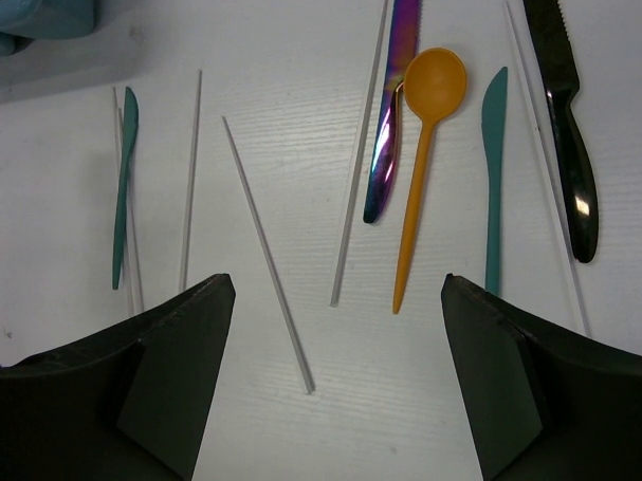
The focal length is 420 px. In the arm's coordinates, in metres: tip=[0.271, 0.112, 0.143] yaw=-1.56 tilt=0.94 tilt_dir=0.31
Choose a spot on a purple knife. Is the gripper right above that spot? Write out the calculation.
Purple knife: pixel (393, 100)
Spot straight below the gripper: (419, 262)
Gap right in the picture: about -0.015 m
Gap up in the picture: about 0.110 m
Picture right, in the arm's axes = (cos(yaw), sin(yaw)) = (cos(-1.56), sin(-1.56)) = (0.011, -1.000)
Picture up, in the arm's axes = (-sin(yaw), cos(yaw)) = (1.000, 0.011)
Move = gap right * picture right + gap up * picture up = -0.015 * (0.011, -1.000) + 0.110 * (1.000, 0.011) = (0.110, 0.016) m
Target = tip + move = (0.271, 0.112) + (0.110, 0.016) = (0.381, 0.128) m
Distance to move = sqrt(0.110^2 + 0.016^2) = 0.111 m
Lined up (within 0.02 m)? 0.111 >= 0.02, so no
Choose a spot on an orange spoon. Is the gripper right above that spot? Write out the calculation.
Orange spoon: pixel (423, 152)
Spot straight below the gripper: (419, 262)
Gap right in the picture: about 0.006 m
Gap up in the picture: about 0.072 m
Picture right, in the arm's axes = (cos(yaw), sin(yaw)) = (cos(-1.56), sin(-1.56)) = (0.011, -1.000)
Picture up, in the arm's axes = (-sin(yaw), cos(yaw)) = (1.000, 0.011)
Move = gap right * picture right + gap up * picture up = 0.006 * (0.011, -1.000) + 0.072 * (1.000, 0.011) = (0.072, -0.005) m
Target = tip + move = (0.271, 0.112) + (0.072, -0.005) = (0.343, 0.107) m
Distance to move = sqrt(0.072^2 + (-0.005)^2) = 0.072 m
Lined up (within 0.02 m)? 0.072 >= 0.02, so no
